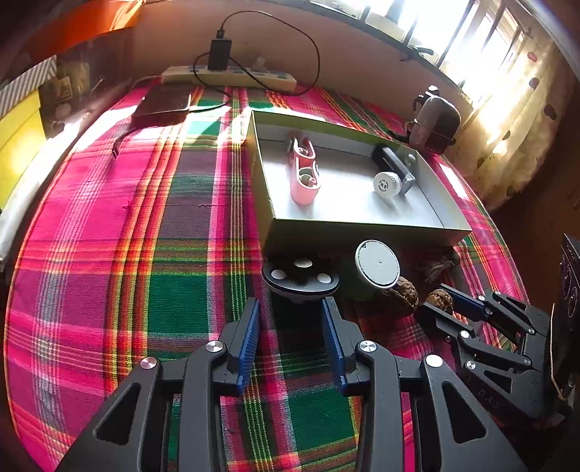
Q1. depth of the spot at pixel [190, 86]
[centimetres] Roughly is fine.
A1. 26 centimetres

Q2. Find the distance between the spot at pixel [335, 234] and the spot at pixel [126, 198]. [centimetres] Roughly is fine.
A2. 16 centimetres

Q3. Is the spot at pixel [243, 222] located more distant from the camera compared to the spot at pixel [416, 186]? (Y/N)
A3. N

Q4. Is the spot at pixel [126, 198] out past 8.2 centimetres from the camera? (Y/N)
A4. Y

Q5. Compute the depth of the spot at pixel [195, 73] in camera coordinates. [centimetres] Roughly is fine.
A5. 27 centimetres

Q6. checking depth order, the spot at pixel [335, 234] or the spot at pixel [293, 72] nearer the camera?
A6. the spot at pixel [335, 234]

